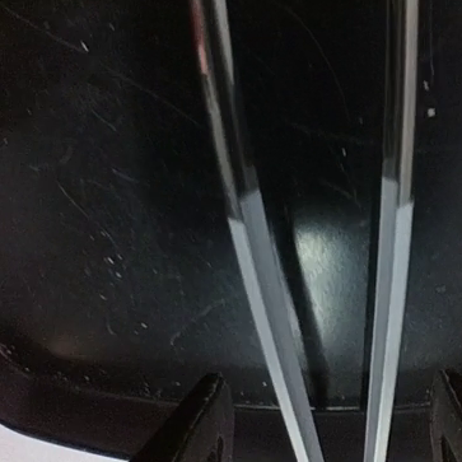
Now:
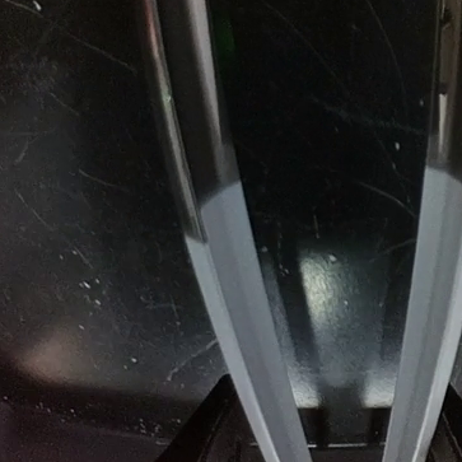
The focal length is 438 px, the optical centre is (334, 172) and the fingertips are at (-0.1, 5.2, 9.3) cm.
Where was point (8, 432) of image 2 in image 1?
[27, 399]
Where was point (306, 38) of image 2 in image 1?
[277, 75]
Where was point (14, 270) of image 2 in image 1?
[50, 249]
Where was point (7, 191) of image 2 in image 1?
[51, 185]
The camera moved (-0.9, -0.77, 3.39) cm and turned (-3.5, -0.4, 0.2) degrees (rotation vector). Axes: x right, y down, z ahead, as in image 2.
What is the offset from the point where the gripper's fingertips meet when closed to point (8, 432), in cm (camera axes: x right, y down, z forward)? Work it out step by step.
Same point in image 1: (27, 399)
Lens distortion: too large to triangulate
Estimated depth ≈ 11.2 cm
Right of the camera ≈ -12.3 cm
Down from the camera ≈ 9.7 cm
Offset = (right, down, depth) - fingertips = (-12.3, 9.7, 11.2) - (-0.1, 5.2, 9.3) = (-12.2, 4.5, 1.9) cm
If I closed now, would that point be between the fingertips? no
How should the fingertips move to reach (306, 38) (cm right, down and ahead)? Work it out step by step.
Same point in image 1: (277, 75)
Lens distortion: small
Without the rotation = (277, 75) rotated by (3.5, 0.4, -0.2) degrees = (279, 47)
Shift in x = 279 - 306 = -27 px
Pixels from centre = 279 - 334 = -55 px
Depth = (focal length * move right - pixels from centre * move ahead) / shift = (438 * (-0.9) - (-55) * 3.39) / (-27) = (-394.2 - (-186.45)) / (-27) = -207.75 / (-27) = 7.7 cm
Right of the camera = (x - centre x) * depth / focal length = (306 - 334) * 7.7 / 438 = -0.5 cm
Down from the camera = (y - centre y) * depth / focal length = (38 - 172) * 7.7 / 438 = -2.4 cm
Offset = (right, down, depth) - fingertips = (-0.5, -2.4, 7.7) - (-0.1, 5.2, 9.3) = (-0.4, -7.6, -1.6) cm
If I closed now, would that point be between the fingertips? no
